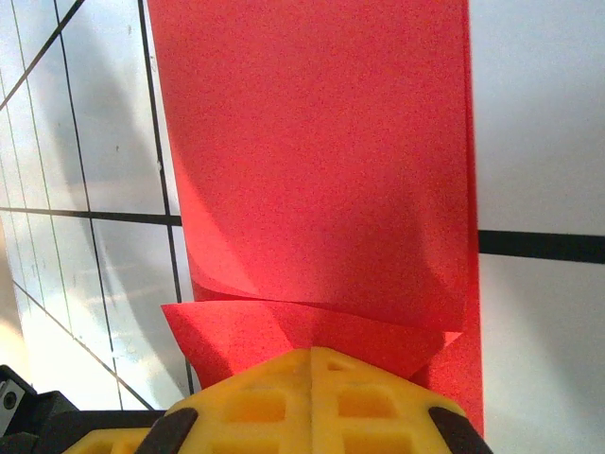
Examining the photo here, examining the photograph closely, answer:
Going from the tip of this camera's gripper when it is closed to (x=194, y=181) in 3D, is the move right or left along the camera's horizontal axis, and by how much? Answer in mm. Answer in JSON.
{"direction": "left", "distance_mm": 37}

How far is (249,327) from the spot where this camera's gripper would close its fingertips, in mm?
24

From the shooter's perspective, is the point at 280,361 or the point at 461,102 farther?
the point at 280,361

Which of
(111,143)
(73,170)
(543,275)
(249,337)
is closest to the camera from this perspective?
(543,275)

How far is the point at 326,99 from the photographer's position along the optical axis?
3.14 inches

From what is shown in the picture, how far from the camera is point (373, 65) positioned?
70 mm

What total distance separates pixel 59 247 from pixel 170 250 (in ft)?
0.62

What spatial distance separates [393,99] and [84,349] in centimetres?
29.8

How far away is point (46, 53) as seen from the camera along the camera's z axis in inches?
8.72

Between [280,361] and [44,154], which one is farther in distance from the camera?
[44,154]

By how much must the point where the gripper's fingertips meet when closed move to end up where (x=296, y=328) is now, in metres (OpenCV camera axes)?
(-0.004, -0.009, 0.003)

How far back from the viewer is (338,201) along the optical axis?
3.19 inches

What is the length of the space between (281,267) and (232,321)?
2.8cm

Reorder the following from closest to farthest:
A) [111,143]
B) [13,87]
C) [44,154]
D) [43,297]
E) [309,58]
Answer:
[309,58] < [111,143] < [44,154] < [13,87] < [43,297]

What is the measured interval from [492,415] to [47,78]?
11.08 inches

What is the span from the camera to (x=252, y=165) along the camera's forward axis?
100mm

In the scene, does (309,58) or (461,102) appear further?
(309,58)

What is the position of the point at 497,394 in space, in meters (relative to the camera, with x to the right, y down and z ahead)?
(0.034, 0.028, 0.064)

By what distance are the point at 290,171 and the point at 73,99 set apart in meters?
0.17

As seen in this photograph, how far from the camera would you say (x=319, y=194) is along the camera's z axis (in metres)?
0.09

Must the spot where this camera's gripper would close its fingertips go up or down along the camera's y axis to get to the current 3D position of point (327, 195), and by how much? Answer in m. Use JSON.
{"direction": "up", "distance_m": 0.042}

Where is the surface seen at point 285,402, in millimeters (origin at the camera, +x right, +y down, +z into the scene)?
(-3, 31, 67)

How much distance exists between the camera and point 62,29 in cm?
19.4

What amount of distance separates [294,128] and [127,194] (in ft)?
0.37

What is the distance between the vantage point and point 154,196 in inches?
5.81

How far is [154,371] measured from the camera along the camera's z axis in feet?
0.59

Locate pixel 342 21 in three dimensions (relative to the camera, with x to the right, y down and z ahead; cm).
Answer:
(0.8, -4.2, 7.3)
